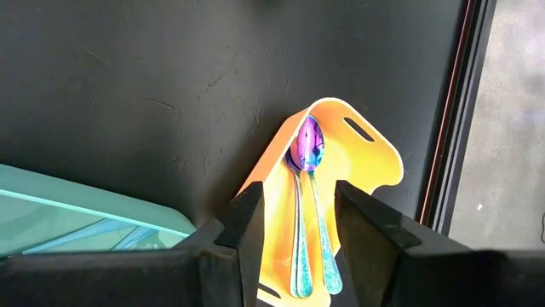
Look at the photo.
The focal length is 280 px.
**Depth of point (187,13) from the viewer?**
Estimated at 298 mm.

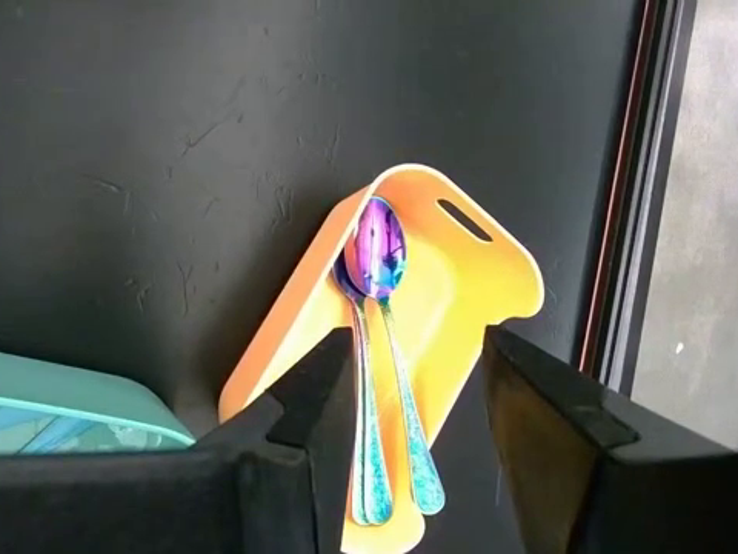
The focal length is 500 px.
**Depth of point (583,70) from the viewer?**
Estimated at 440 mm.

